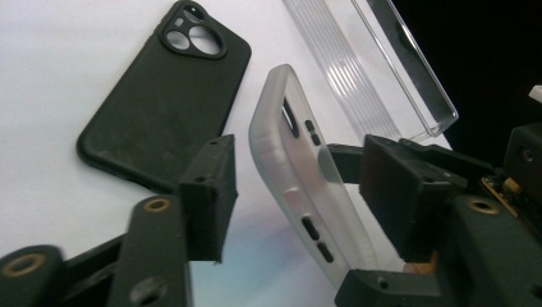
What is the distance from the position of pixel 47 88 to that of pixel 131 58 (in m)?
0.058

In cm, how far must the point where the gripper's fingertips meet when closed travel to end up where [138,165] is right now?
10.6

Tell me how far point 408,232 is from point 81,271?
0.086 meters

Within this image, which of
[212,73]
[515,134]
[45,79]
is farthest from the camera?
[212,73]

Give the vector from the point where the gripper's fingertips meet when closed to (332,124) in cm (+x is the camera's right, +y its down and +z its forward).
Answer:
(5.8, -3.4, 19.5)

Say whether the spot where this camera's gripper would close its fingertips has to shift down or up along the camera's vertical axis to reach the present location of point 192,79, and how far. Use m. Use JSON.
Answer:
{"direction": "up", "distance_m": 0.058}

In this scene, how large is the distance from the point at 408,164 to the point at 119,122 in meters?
0.162

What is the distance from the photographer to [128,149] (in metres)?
0.167

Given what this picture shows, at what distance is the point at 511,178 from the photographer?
0.481ft

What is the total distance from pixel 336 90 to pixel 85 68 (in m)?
0.253

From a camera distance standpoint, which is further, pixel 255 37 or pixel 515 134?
pixel 255 37

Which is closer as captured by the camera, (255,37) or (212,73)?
(212,73)

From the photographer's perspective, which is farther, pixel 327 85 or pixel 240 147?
pixel 327 85

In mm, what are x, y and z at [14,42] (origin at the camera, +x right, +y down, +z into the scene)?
(-152, -66, 163)

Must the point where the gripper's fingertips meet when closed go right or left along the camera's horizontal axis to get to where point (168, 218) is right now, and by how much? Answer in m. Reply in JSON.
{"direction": "left", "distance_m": 0.035}

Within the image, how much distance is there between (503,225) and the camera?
0.201 ft

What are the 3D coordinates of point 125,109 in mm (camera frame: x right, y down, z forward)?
(-92, -28, 175)

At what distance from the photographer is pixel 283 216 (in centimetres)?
22.5

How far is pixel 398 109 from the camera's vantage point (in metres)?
0.401

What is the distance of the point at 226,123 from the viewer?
22.8cm

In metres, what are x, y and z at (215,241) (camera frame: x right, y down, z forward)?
(-0.016, 0.025, 0.079)

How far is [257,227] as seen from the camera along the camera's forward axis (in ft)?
0.687

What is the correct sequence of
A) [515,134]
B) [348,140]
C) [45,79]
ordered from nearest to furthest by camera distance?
[515,134]
[45,79]
[348,140]

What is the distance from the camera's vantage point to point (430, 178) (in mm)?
74

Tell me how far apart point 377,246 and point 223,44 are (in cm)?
24.2

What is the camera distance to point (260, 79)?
0.269 meters
